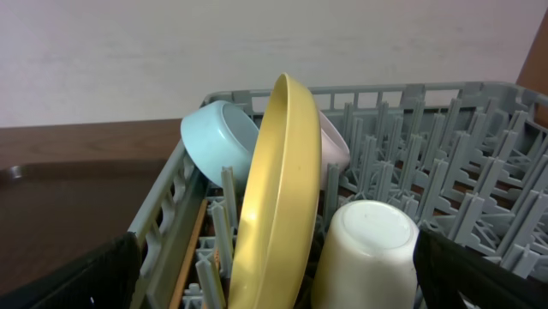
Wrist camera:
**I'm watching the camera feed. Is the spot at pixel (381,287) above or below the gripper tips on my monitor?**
Below

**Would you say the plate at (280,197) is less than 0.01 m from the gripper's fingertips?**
No

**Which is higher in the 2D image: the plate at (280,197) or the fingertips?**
The plate at (280,197)

